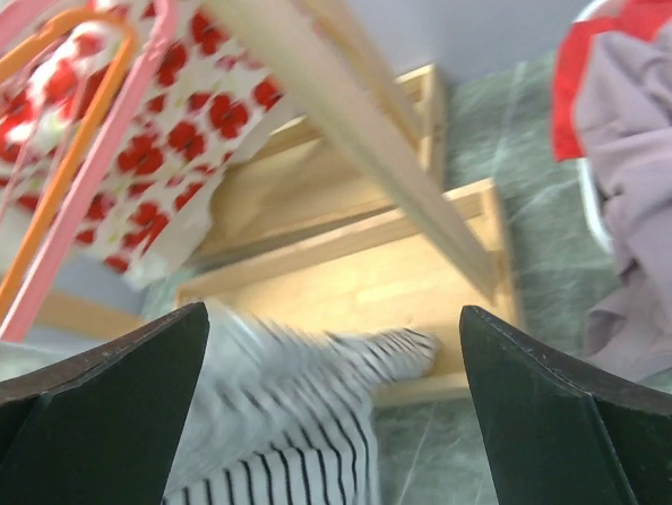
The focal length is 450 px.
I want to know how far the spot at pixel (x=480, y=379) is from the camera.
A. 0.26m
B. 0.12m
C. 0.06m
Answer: B
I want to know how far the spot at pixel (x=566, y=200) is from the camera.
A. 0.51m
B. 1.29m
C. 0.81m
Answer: A
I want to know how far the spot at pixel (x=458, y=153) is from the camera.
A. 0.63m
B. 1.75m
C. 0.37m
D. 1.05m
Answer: A
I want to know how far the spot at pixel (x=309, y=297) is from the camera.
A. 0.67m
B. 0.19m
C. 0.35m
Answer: A
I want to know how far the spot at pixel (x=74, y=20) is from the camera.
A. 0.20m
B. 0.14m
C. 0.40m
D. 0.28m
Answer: C
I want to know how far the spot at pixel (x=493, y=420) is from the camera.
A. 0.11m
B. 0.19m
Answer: A
